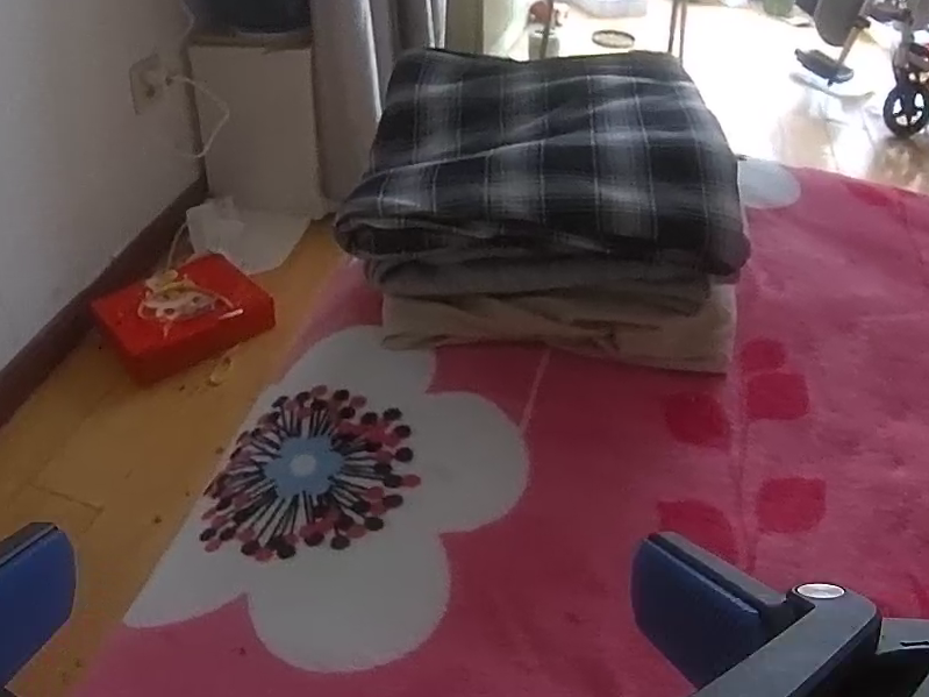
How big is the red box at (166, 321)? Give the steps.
True span ≈ 24.4 cm
Edges: (114, 345), (254, 283)
Apparent span = √((254 − 114)² + (345 − 283)²) = 153 px
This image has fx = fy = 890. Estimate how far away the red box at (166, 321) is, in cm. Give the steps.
Distance from the camera = focal length × true span ÷ apparent span = 890 × 24.4 ÷ 153 = 141.9 cm
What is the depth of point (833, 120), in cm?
208.5
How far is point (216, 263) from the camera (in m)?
1.438
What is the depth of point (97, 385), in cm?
130.7
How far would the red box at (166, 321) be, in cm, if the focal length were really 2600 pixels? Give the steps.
Distance from the camera = focal length × true span ÷ apparent span = 2600 × 24.4 ÷ 153 = 414.6 cm
